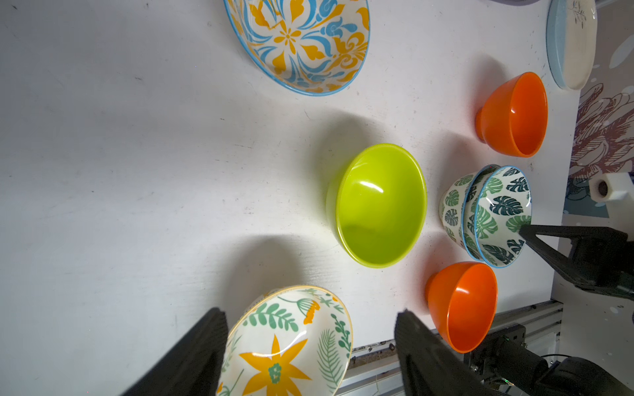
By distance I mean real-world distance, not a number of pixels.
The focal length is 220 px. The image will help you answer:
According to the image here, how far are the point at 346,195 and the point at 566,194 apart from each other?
0.703m

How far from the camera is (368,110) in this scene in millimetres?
265

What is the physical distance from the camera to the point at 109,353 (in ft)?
0.574

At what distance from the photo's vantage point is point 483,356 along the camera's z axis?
39.3 centimetres

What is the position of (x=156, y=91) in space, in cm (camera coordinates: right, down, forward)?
(-12.4, -7.6, 17.6)

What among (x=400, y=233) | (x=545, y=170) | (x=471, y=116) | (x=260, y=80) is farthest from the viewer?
(x=545, y=170)

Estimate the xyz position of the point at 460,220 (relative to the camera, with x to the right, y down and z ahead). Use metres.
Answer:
(0.179, 0.031, 0.269)

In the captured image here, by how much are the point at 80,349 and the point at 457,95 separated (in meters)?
0.493

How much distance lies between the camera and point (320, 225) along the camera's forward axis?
0.249 meters

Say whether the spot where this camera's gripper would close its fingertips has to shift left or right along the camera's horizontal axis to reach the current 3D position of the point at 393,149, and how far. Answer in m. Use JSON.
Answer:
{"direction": "right", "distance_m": 0.077}

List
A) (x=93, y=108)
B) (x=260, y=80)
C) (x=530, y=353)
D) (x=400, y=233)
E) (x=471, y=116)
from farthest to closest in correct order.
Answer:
(x=530, y=353) > (x=471, y=116) > (x=400, y=233) > (x=260, y=80) > (x=93, y=108)

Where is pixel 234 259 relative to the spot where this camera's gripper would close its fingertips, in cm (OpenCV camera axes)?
(-7.5, 0.9, 11.6)

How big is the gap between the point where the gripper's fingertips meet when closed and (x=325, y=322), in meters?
0.153

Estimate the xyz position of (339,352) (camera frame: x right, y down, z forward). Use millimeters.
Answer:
(26, 146, 218)

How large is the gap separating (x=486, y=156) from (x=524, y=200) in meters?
0.108

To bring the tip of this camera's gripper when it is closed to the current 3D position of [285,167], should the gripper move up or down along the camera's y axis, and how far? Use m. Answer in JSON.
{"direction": "up", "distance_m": 0.075}

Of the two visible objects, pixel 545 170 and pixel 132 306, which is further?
pixel 545 170

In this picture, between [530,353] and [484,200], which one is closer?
[484,200]

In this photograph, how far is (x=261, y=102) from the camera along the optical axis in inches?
8.32

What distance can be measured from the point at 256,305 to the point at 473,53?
17.26 inches

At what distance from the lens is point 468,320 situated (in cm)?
32.2

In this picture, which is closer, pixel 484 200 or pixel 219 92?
pixel 219 92

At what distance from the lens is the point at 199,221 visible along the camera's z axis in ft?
0.641

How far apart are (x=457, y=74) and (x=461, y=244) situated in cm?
23.3

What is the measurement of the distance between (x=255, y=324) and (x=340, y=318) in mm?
83

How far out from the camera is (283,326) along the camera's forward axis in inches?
9.16

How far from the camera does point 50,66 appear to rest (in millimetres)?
150
